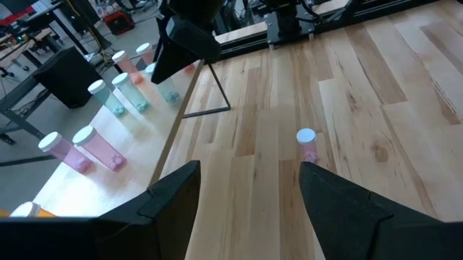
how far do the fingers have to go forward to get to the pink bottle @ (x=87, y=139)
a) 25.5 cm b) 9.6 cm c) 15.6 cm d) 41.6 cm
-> c
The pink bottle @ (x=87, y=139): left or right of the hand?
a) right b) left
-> b
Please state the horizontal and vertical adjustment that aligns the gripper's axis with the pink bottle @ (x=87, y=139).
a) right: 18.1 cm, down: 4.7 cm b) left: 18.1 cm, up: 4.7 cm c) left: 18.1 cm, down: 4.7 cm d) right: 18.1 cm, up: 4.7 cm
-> c
